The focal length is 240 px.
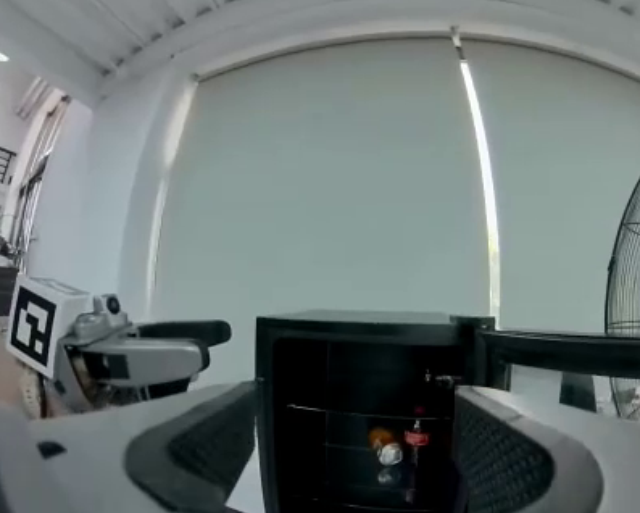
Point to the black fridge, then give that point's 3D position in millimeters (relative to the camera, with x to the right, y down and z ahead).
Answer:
(360, 481), at (98, 644, 531)

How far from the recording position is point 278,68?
1341 mm

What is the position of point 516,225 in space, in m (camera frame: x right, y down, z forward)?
(0.819, -0.146, 0.830)

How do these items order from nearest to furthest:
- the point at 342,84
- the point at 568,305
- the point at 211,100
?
the point at 568,305 < the point at 342,84 < the point at 211,100

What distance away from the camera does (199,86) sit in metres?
1.55

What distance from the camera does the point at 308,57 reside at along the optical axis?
1.29 metres

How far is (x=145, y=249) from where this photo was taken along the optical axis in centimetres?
130.7

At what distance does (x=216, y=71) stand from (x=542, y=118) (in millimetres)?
2064

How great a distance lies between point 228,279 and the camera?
1154 mm

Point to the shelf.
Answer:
(349,410)

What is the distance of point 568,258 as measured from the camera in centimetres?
73.6

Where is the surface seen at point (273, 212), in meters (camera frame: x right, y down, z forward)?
(-0.220, -0.208, 1.141)

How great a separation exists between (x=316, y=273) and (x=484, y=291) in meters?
0.70

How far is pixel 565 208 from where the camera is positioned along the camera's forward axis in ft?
2.52

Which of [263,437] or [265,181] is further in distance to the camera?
[265,181]

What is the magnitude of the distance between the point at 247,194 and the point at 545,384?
4.195 feet

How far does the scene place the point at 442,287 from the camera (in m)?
0.88

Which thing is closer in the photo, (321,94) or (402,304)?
(402,304)

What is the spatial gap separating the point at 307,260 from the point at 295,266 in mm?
58
